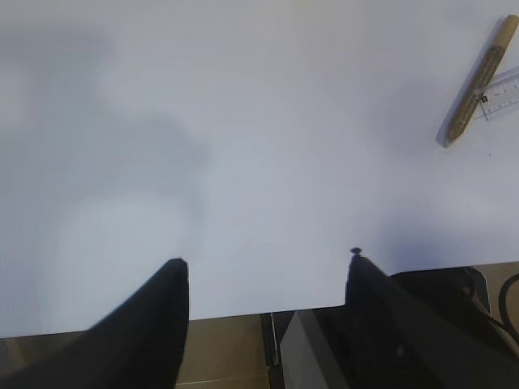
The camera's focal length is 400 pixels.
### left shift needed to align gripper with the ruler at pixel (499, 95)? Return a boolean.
False

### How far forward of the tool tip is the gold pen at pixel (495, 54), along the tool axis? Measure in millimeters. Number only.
269

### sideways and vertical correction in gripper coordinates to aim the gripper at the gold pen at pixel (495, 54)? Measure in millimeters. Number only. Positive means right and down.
(202, -50)

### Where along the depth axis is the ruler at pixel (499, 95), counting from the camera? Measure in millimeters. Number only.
361

